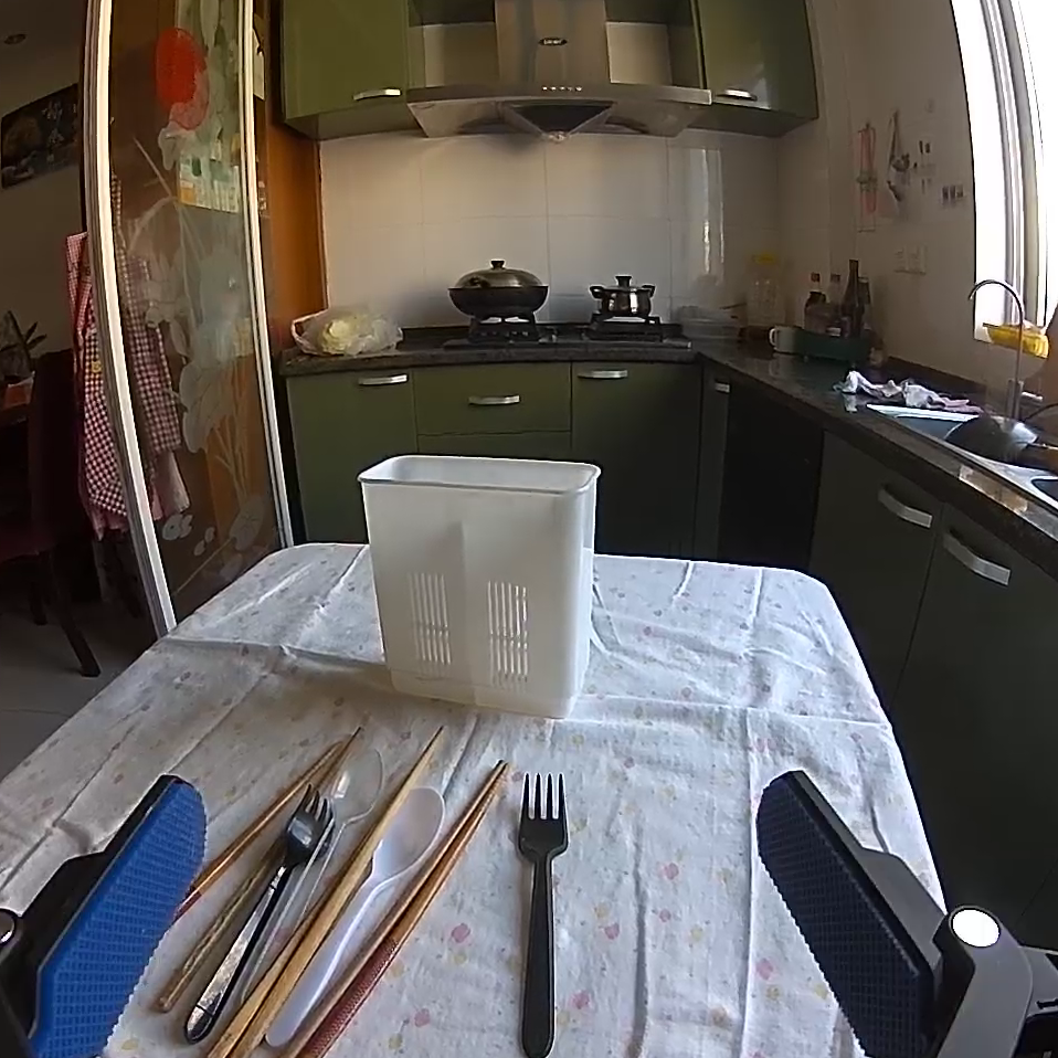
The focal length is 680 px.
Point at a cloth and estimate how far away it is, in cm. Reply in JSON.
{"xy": [699, 863], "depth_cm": 32.1}
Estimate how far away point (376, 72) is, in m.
1.675
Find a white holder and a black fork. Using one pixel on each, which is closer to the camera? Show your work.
White holder: at (485, 586), depth ≈ 41.5 cm
Black fork: at (539, 920), depth ≈ 29.6 cm
Compare the depths: 29.6 < 41.5
Closer: black fork
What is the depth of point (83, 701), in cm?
174.3
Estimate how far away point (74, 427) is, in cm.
159.1
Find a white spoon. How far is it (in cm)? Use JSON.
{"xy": [376, 887], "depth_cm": 31.7}
